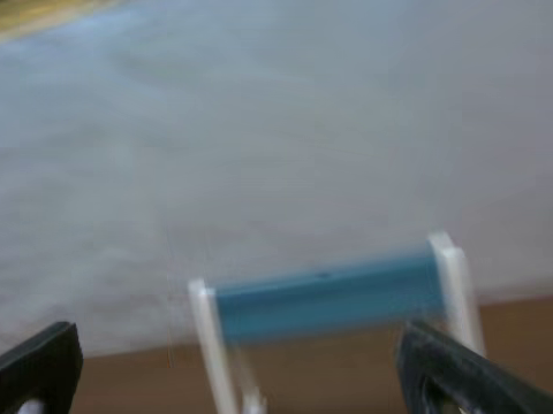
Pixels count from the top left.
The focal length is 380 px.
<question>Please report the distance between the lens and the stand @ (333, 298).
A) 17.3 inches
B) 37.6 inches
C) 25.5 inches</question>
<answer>A</answer>
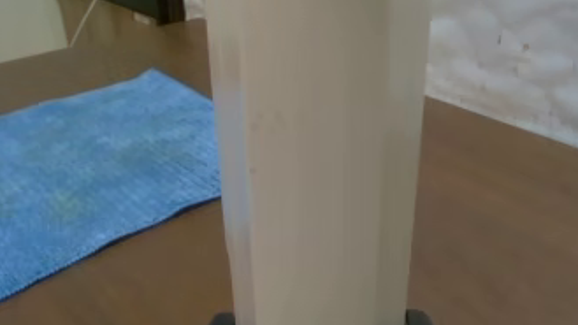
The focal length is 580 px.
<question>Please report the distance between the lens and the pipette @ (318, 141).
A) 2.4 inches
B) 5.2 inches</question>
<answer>A</answer>
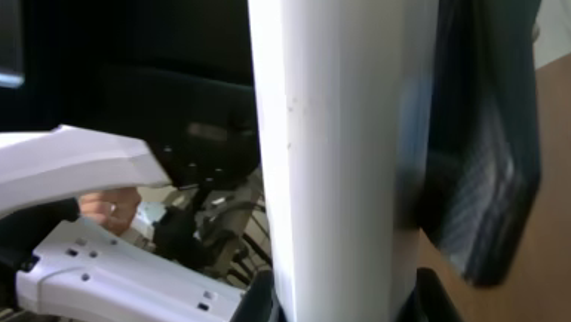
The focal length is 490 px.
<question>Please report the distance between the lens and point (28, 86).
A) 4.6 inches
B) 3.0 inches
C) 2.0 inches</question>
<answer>A</answer>
